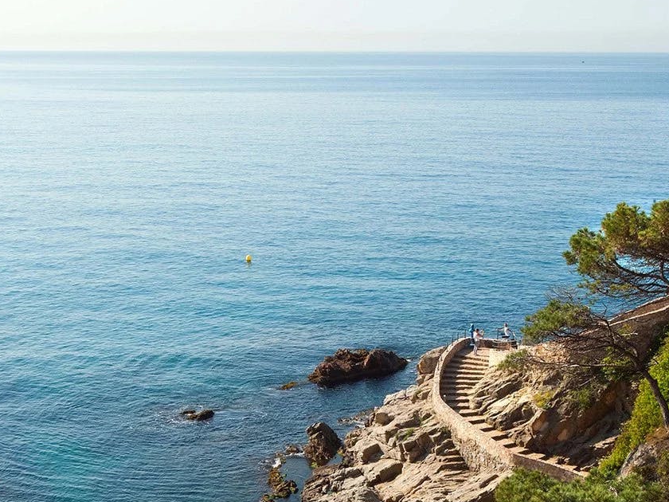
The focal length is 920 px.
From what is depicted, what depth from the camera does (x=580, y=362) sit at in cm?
3658

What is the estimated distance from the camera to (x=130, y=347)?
6543 cm

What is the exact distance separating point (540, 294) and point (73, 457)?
37280mm

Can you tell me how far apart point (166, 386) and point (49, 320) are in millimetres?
15802

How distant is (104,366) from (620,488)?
137ft

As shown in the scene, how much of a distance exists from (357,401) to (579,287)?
26.7 meters

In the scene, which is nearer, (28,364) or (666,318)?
(666,318)

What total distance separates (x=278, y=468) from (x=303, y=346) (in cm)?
1735

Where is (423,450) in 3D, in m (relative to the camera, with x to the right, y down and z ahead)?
(4.23, 9.50, 43.48)

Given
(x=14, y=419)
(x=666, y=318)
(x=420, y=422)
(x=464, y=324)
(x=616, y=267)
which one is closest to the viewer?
(x=616, y=267)

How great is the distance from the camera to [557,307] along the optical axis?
32.7 metres

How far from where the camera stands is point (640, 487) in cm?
2796

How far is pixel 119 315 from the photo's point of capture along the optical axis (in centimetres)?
7084

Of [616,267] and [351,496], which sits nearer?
[616,267]

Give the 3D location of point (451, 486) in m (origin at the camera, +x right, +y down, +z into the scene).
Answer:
(5.02, 10.14, 39.28)

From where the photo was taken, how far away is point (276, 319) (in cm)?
6965

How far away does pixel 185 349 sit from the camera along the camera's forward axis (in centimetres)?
6495

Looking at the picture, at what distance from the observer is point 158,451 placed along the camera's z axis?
5020 centimetres

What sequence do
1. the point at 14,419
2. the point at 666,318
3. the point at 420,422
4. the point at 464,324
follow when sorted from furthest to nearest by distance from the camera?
the point at 464,324 > the point at 14,419 > the point at 420,422 > the point at 666,318

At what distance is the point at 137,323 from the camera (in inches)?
2739

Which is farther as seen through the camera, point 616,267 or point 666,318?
point 666,318

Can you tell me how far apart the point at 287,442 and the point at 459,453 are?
1260 centimetres

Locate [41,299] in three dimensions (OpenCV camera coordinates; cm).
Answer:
(-2354, 389, 7488)
